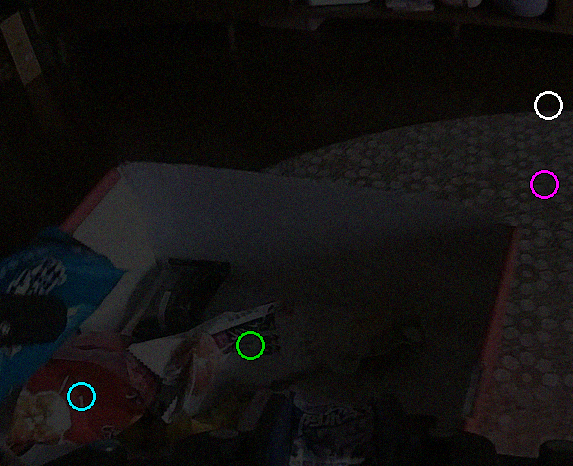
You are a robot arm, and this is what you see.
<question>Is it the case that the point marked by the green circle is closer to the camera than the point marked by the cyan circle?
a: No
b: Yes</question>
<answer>a</answer>
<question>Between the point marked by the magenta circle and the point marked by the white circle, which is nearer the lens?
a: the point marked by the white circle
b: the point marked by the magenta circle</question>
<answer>b</answer>
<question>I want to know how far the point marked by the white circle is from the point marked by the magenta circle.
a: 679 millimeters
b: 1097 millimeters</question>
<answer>b</answer>
